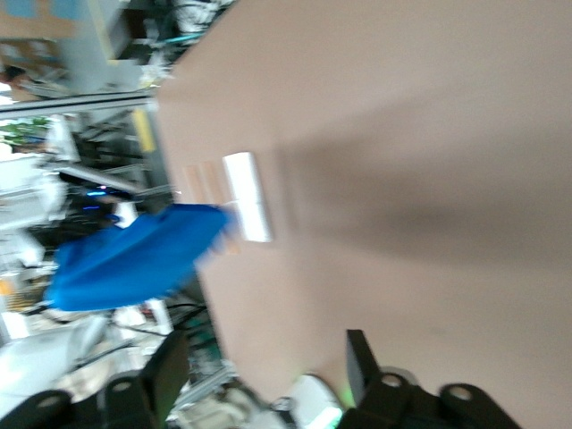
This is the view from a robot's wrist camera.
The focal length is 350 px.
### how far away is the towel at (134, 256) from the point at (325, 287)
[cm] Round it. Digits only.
48

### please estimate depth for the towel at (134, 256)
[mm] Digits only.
342

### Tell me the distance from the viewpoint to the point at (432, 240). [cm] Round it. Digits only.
51

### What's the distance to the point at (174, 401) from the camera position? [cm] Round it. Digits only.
14

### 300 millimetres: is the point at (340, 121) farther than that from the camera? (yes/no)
yes

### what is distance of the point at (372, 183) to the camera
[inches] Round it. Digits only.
23

